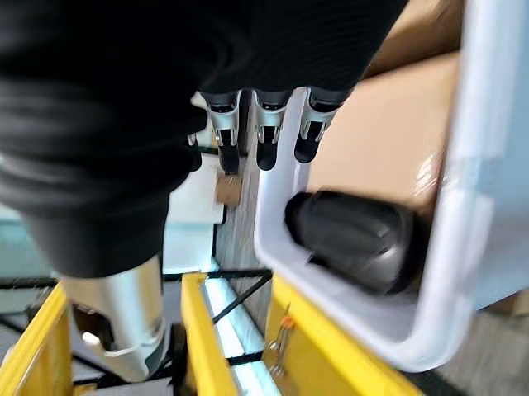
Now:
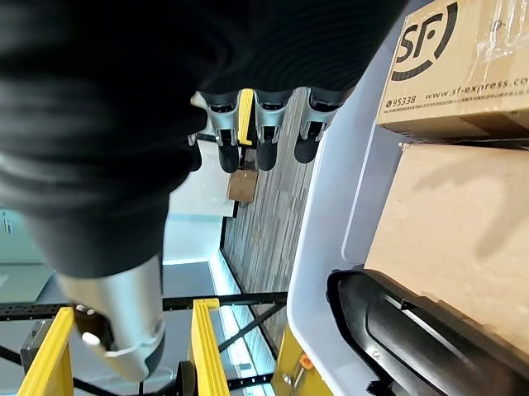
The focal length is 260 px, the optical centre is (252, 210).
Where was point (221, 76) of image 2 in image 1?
on the gripper
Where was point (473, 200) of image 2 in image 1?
[363, 112]
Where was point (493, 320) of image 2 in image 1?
[382, 191]
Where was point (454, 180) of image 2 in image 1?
[351, 102]
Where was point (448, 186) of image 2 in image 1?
[349, 109]
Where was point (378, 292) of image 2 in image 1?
[314, 200]
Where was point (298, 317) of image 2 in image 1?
[266, 245]
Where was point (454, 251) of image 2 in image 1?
[357, 153]
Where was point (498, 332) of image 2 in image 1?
[386, 197]
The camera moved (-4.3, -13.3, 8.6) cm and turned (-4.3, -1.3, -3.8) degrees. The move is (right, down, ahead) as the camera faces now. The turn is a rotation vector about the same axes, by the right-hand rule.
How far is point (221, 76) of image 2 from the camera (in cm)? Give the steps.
Same point in image 1: it moves with the camera, so can't triangulate
Depth ≈ 7.2 cm
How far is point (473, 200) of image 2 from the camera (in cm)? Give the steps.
Same point in image 1: (363, 112)
Lens distortion: small
Corrected for the turn = (363, 112) rotated by (4.3, 1.3, 3.8) degrees = (381, 96)
Disparity in y = 96 - 200 = -104 px
Pixels from centre = 96 - 210 = -114 px
Depth = (focal length × move down - pixels from centre × move ahead) / disparity = (260 × (-13.3) - (-114) × 8.6) / (-104) = (-3458 - (-980.4)) / (-104) = -2477.6 / (-104) = 23.8 cm
